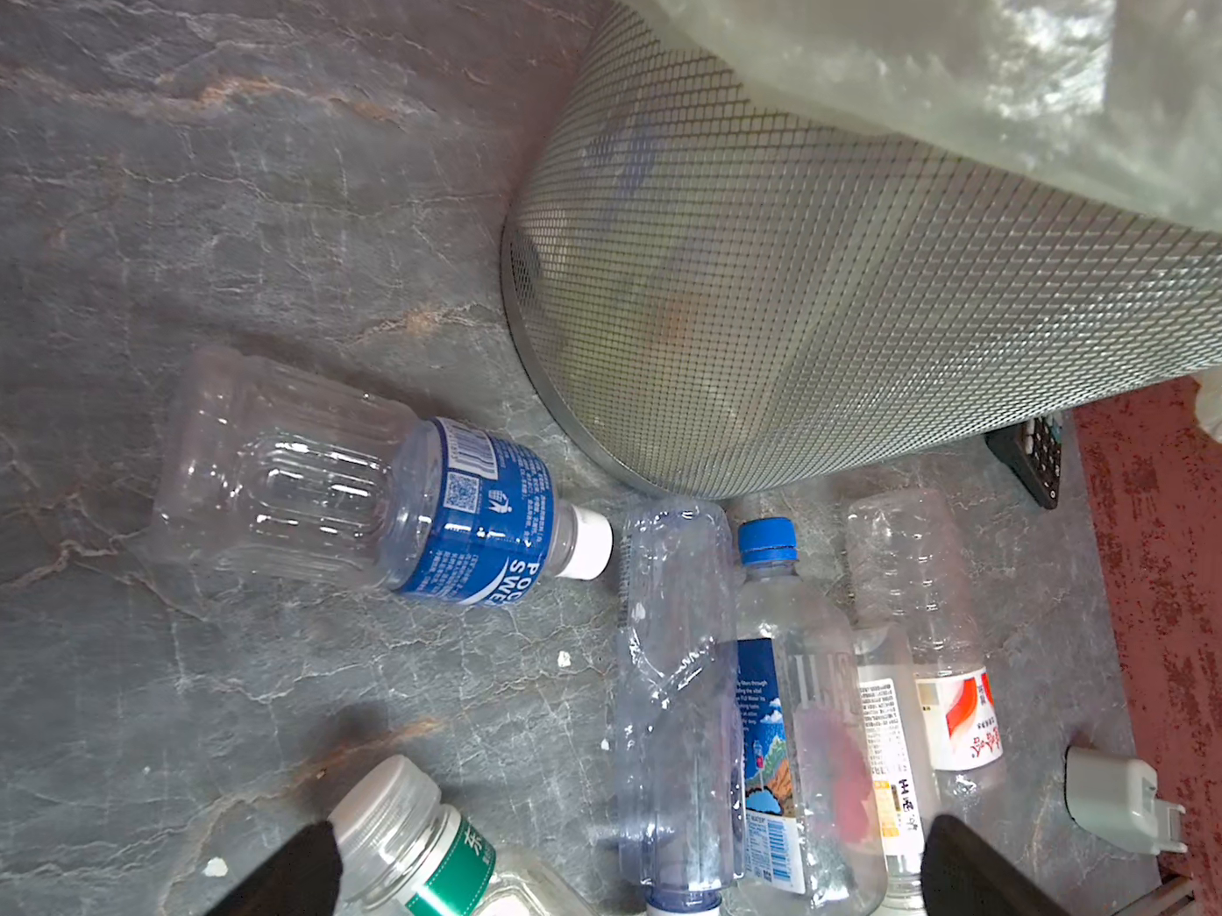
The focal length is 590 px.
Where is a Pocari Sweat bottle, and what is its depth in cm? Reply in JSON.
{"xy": [312, 485], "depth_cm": 17.3}
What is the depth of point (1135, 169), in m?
0.095
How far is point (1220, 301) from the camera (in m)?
0.124
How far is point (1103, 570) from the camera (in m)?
0.688
